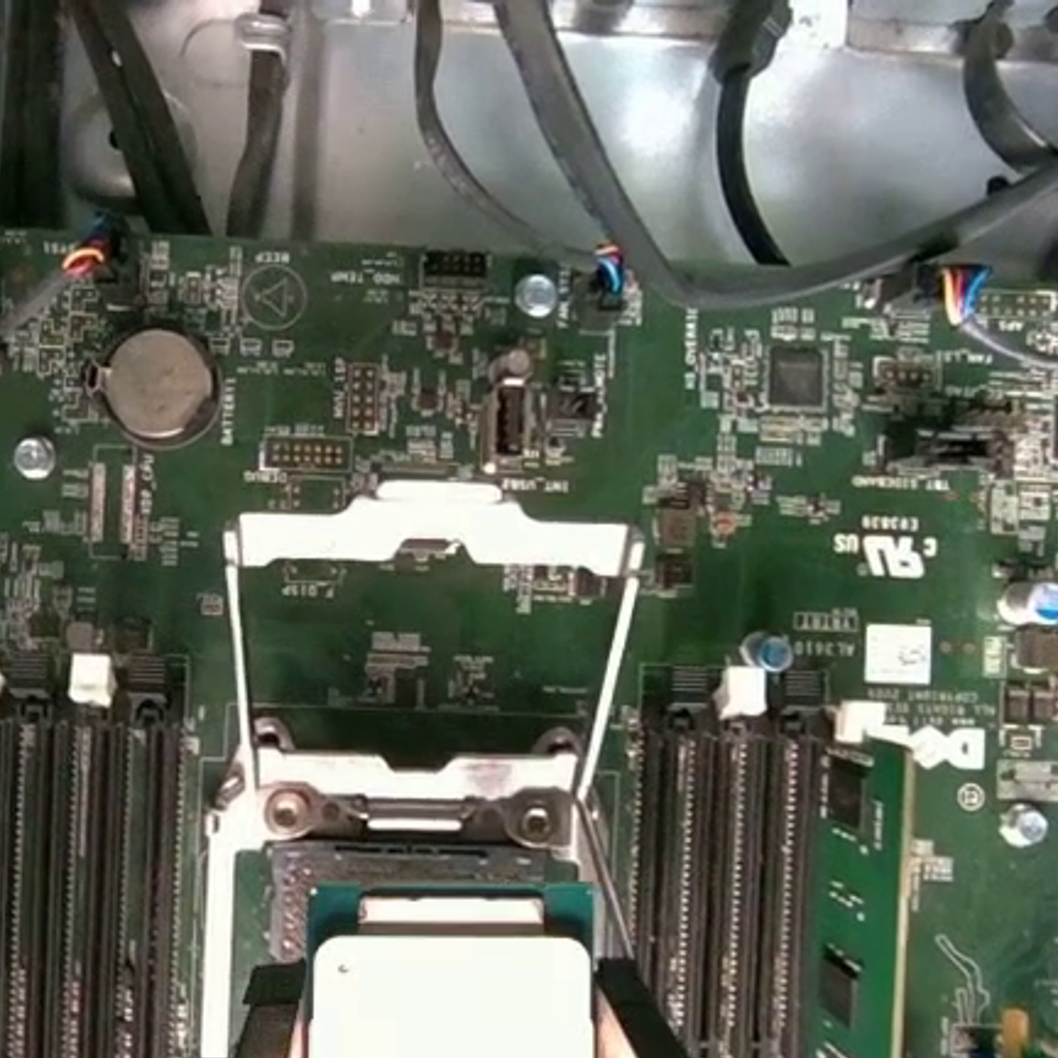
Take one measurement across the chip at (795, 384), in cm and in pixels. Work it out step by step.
Physical size ≈ 1.2 cm
Edge pixels: (795, 346), (795, 407)
Size in the image = 407 - 346 = 61 px
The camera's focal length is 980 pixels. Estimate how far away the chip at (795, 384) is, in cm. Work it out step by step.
Distance from the camera = focal length × physical size / size in the image = 980 × 1.2 / 61 = 19.3 cm
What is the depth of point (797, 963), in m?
0.183
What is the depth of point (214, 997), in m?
0.184
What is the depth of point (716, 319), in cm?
18.9
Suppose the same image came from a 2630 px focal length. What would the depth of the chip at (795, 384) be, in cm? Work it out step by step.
Distance from the camera = focal length × physical size / size in the image = 2630 × 1.2 / 61 = 51.7 cm
